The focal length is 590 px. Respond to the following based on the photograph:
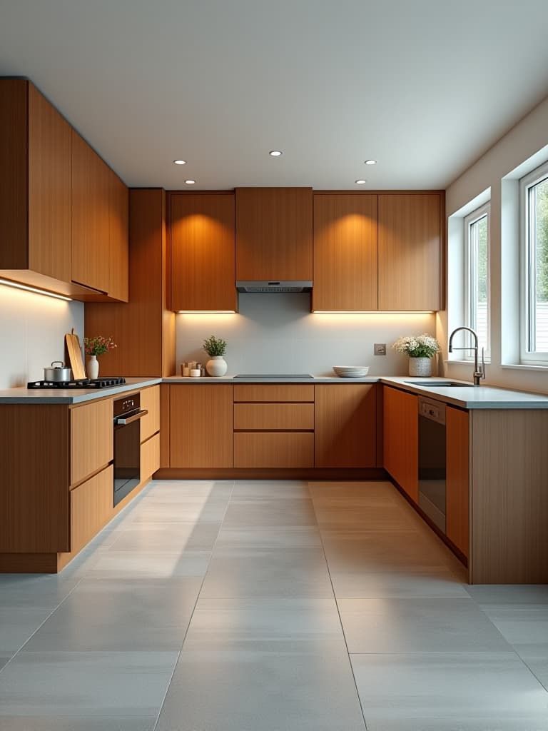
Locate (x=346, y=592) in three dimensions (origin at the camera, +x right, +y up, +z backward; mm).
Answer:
(310, -970, -2508)

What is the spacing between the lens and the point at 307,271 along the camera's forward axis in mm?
4988

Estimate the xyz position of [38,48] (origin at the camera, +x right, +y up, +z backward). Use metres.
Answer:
(-1.07, 1.44, -2.66)

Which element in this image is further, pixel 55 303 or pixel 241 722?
pixel 55 303

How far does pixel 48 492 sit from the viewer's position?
272 cm

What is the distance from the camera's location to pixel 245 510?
3850 mm

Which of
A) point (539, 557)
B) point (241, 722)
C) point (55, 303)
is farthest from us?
point (55, 303)

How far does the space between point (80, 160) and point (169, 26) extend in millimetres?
1413

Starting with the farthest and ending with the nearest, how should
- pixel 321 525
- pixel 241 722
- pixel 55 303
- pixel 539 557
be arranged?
pixel 55 303
pixel 321 525
pixel 539 557
pixel 241 722

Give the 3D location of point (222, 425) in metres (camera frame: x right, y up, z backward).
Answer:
(-0.42, -0.49, -4.79)

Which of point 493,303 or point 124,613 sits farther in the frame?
point 493,303

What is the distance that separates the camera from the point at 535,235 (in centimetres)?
360

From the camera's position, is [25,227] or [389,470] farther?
[389,470]

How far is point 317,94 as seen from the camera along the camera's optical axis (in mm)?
3137

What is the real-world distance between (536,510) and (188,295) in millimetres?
3322

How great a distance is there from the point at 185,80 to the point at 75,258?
1.25 m

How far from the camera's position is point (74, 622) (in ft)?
7.28

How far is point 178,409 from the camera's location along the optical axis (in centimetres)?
479

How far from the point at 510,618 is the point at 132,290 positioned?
12.4 feet

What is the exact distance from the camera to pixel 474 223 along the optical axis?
4762 millimetres

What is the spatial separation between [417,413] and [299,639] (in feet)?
6.22

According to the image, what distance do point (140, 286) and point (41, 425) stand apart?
2402mm

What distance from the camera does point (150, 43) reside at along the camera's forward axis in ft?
8.57
